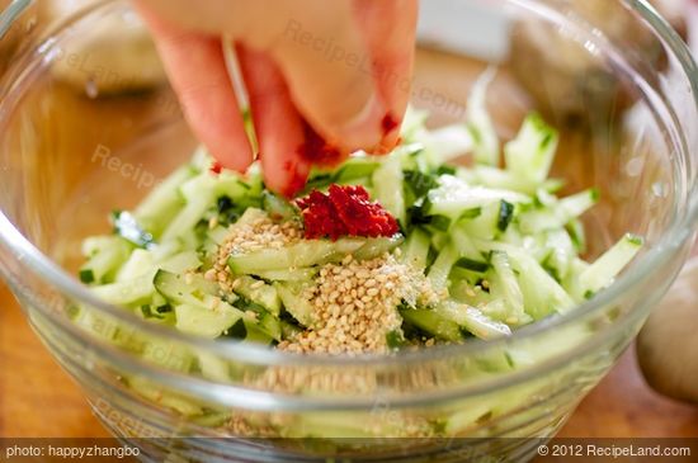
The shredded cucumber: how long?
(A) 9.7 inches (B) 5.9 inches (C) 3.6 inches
B
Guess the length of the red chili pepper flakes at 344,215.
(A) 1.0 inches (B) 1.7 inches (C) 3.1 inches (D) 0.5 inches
A
